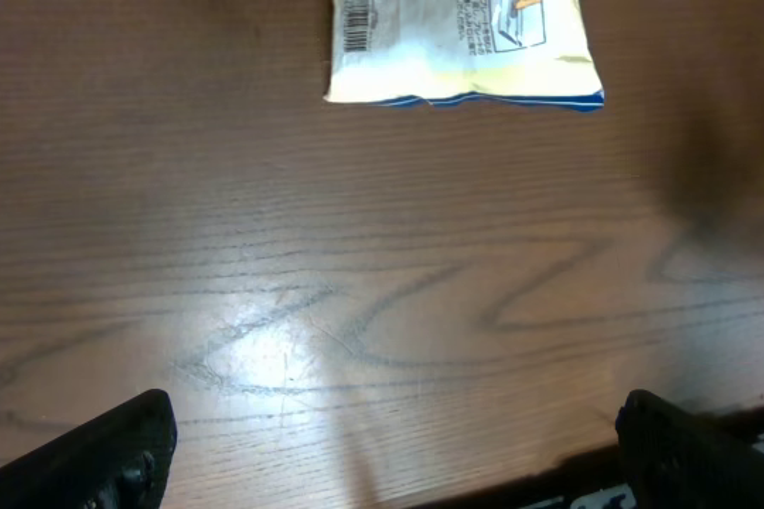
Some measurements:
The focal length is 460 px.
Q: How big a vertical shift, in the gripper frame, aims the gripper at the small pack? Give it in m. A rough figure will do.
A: 0.05 m up in the wrist view.
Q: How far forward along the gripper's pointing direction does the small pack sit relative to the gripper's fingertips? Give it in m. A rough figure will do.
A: Roughly 0.19 m.
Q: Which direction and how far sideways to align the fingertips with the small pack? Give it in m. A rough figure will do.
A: Estimate: 0.01 m right.
